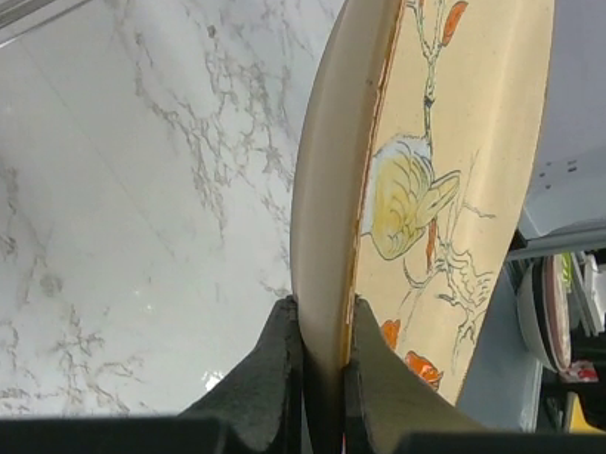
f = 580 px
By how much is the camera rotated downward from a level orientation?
35 degrees
